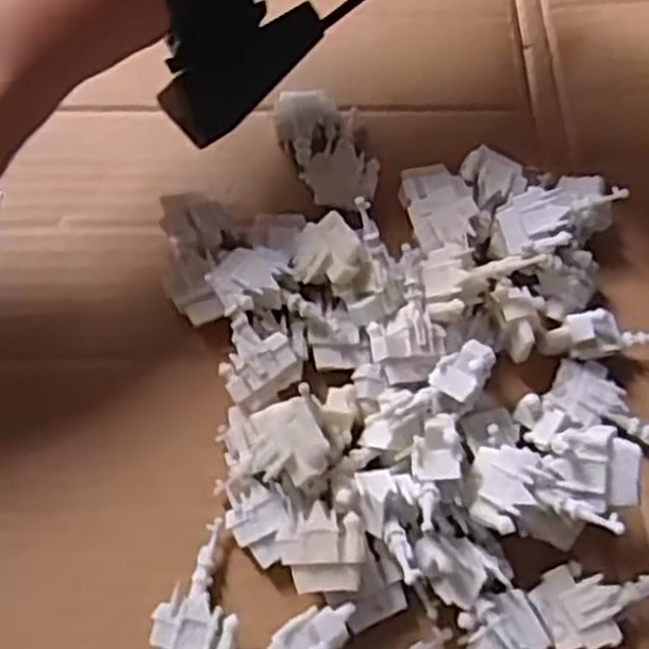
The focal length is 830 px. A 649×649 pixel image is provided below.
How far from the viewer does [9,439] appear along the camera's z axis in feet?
1.079

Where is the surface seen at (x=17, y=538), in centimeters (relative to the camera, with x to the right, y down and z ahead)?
(-11.5, 7.8, 31.4)

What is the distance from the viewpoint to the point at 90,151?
14.73 inches

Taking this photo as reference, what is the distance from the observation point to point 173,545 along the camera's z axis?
0.315 metres

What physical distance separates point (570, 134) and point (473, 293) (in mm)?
117

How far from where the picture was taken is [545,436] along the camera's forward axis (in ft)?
1.057

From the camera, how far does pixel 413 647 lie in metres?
0.303

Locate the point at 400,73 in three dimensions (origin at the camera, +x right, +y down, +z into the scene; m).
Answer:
(0.037, -0.123, 0.400)

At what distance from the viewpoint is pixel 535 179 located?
1.266 feet

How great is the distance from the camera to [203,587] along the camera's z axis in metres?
0.302

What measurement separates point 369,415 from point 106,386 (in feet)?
0.355

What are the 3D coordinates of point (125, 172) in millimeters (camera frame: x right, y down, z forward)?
(-91, -70, 373)

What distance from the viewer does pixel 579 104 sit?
1.325 ft

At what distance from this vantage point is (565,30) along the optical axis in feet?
1.365
